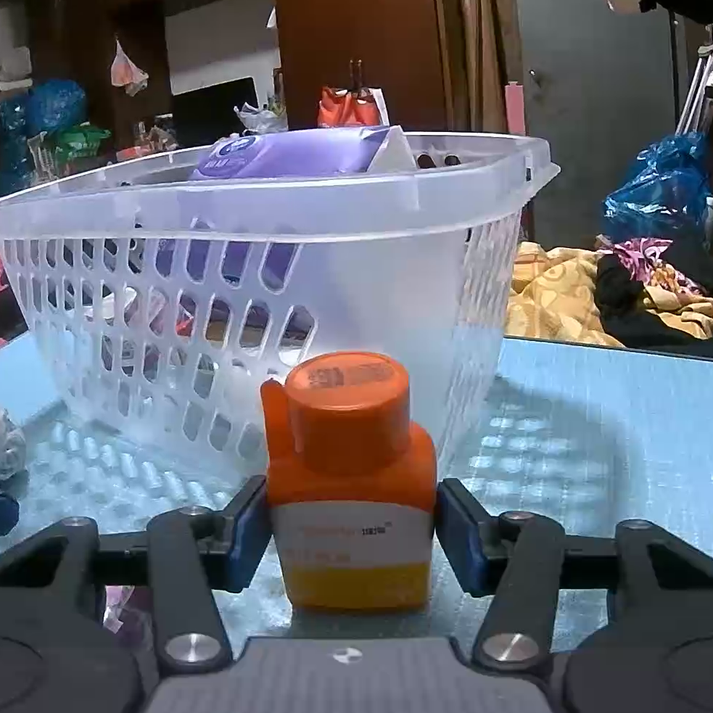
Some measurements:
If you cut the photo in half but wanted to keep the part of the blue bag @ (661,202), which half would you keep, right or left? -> Right.
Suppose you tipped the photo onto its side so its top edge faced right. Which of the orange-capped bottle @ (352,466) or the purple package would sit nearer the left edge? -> The orange-capped bottle.
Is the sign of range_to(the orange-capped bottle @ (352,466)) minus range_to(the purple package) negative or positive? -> Negative.
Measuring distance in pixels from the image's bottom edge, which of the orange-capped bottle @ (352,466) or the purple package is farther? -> The purple package.
